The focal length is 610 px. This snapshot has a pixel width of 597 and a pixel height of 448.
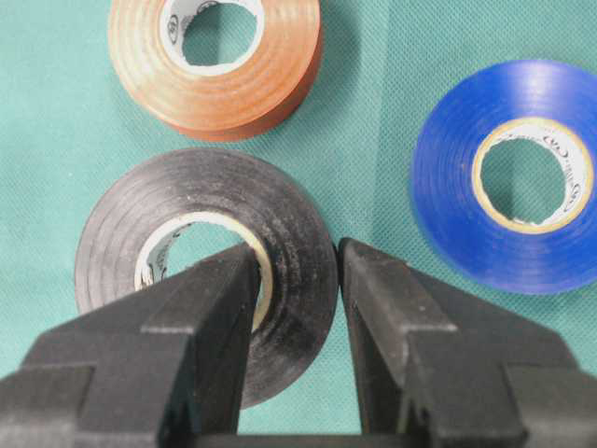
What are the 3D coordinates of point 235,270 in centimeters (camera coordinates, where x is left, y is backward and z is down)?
(1.2, -12.1, 0.8)

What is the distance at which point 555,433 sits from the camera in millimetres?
67

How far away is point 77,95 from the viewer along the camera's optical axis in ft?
0.743

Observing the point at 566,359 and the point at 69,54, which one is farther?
the point at 69,54

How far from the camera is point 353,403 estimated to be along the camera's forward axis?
8.21 inches

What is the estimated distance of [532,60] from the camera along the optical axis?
0.190m

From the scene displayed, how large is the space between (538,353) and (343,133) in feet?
0.476

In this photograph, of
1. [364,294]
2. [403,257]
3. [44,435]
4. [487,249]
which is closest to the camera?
[44,435]

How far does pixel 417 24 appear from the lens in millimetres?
215

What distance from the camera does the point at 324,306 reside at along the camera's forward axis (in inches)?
5.74

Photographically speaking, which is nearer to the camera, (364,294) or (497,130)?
(364,294)

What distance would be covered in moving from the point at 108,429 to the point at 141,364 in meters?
0.013

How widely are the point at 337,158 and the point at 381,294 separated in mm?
117

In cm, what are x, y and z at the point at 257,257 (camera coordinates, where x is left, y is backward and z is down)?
(0.9, -14.3, 0.6)

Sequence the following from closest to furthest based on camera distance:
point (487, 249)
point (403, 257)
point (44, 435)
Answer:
point (44, 435) → point (487, 249) → point (403, 257)

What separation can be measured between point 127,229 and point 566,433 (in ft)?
0.379

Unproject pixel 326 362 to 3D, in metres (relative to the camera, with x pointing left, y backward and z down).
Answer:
(-0.011, -0.210, 0.045)

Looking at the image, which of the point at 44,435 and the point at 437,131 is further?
the point at 437,131

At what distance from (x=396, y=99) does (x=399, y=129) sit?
11 mm

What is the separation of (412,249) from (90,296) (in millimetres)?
108

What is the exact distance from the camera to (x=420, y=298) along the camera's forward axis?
102 mm

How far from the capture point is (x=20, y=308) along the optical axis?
0.223 metres

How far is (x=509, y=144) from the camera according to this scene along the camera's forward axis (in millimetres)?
209
